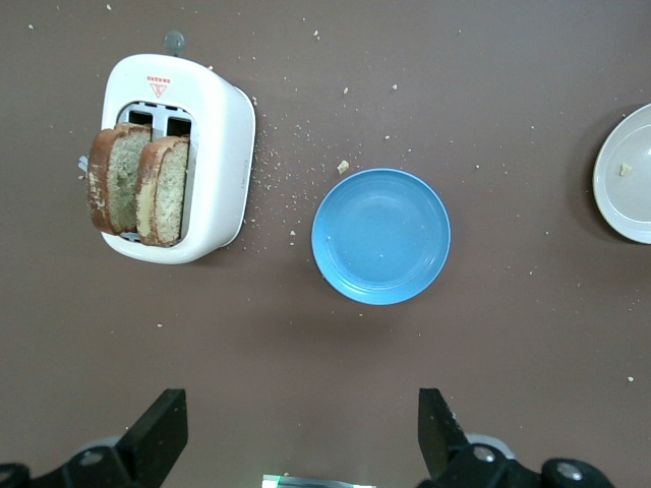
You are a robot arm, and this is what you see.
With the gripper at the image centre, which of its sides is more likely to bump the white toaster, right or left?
Left
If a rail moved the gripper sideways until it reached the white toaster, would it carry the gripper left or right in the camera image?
Left
